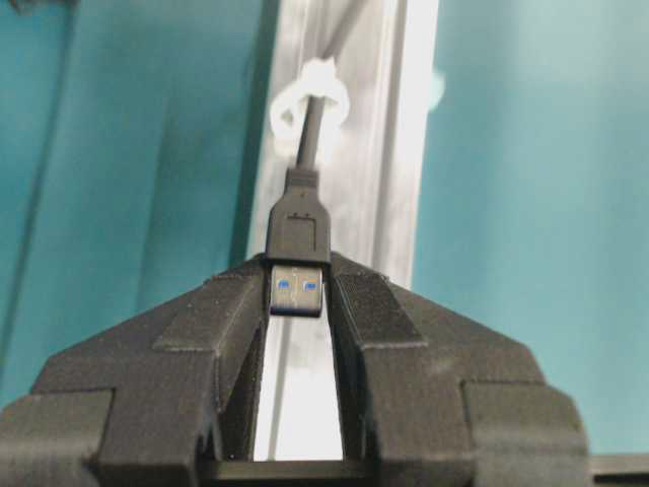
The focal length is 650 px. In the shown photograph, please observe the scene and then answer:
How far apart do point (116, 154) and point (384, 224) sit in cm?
11.1

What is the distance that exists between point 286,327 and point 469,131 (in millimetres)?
111

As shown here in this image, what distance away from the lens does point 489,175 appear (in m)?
0.266

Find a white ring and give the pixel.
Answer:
[310,96]

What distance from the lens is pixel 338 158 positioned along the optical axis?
252 mm

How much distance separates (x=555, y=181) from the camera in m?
0.267

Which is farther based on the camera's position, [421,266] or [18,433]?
[421,266]

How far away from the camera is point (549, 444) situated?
2.79 inches

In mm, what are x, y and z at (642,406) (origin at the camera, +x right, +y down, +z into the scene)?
(130, 65, 252)

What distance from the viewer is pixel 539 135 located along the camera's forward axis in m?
0.270

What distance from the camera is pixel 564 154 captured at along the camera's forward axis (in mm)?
269

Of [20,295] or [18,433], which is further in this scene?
[20,295]

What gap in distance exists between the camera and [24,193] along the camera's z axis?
257 millimetres

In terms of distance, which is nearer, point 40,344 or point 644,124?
point 40,344

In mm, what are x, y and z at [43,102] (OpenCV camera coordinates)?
(-110, -56, 264)

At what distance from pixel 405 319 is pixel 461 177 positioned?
176 mm

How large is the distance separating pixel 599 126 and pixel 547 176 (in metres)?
0.033

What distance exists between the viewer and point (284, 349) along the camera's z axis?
241 mm
